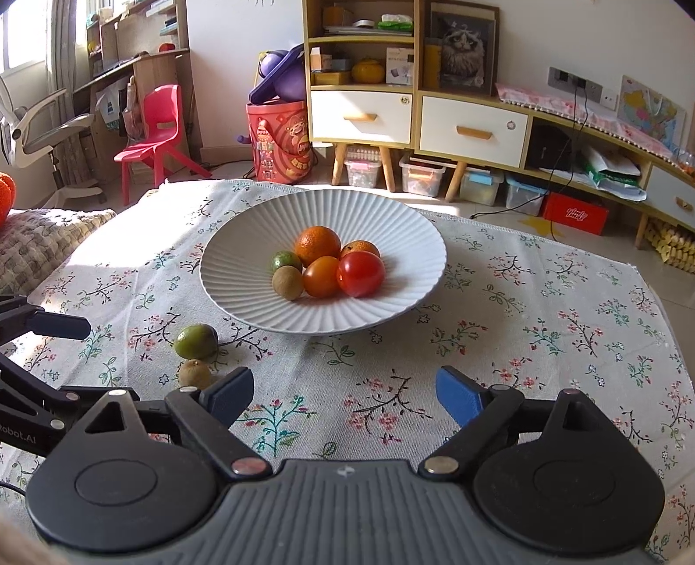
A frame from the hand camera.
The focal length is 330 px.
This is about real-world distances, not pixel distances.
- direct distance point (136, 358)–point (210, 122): 165.7 cm
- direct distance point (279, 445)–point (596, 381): 25.0 cm
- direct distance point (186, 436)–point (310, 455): 12.5 cm
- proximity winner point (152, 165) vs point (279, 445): Point (279, 445)
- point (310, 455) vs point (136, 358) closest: Point (310, 455)
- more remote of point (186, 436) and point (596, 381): Point (596, 381)
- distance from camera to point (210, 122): 148.1 cm
